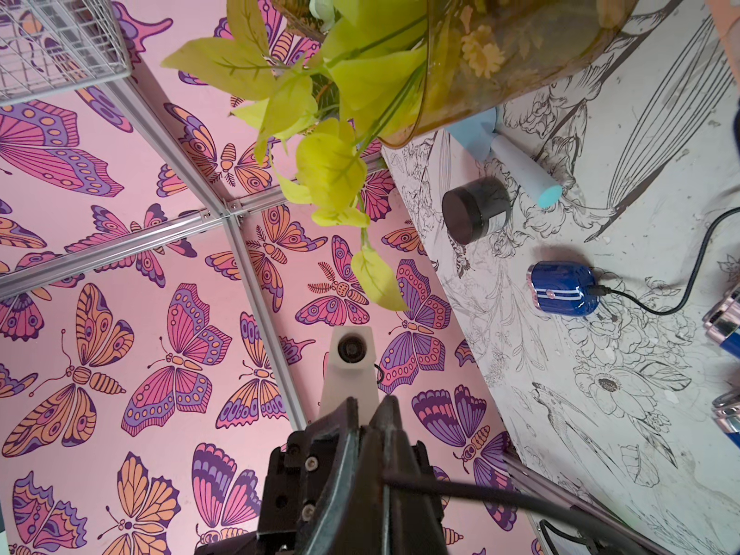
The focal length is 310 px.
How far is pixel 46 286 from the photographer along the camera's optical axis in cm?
71.0

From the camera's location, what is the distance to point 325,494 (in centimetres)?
13.7

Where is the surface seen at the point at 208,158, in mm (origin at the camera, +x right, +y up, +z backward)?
(-304, 211, -603)

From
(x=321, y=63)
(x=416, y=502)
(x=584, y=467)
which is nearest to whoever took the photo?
(x=416, y=502)

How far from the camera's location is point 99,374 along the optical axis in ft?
2.26

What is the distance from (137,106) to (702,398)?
26.72 inches

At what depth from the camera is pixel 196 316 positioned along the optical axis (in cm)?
72.5

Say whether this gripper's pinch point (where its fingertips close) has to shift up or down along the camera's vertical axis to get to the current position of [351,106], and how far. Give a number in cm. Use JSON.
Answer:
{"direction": "up", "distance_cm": 14.6}

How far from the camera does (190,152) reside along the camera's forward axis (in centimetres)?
57.4

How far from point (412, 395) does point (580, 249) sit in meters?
0.52

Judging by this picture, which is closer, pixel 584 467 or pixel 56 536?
pixel 584 467

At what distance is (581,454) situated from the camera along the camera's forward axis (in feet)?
1.41

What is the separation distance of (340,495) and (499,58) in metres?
0.23

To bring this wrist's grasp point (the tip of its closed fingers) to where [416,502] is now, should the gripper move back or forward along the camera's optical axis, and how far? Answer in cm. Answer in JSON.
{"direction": "back", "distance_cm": 2.8}

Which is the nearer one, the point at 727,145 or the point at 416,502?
the point at 416,502

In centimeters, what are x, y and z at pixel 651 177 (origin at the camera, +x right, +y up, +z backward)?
(21.3, 7.0, -22.4)

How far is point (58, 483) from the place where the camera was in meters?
0.65

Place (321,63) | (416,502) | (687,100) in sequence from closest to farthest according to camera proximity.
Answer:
(416,502), (321,63), (687,100)

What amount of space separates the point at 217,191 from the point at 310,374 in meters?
0.43

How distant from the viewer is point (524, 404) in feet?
1.75

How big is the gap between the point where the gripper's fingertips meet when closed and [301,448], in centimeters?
11.9

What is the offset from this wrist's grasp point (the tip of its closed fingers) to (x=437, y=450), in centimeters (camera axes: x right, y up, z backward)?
(15.0, -31.7, -61.3)

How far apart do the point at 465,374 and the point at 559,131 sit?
1.908 feet

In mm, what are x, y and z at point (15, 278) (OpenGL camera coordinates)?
(-729, -1, -679)

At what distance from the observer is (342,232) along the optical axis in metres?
0.80

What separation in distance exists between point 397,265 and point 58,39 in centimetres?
63.4

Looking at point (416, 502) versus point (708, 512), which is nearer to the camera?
point (416, 502)
